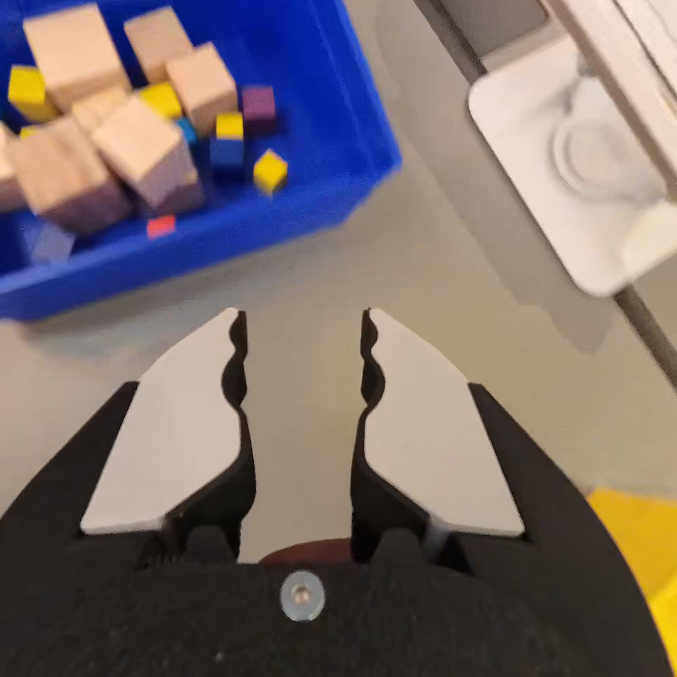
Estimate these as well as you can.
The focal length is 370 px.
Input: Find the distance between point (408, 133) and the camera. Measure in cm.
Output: 34.1
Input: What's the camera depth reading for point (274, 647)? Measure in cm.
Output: 4.4
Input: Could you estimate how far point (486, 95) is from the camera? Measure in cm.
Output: 35.7
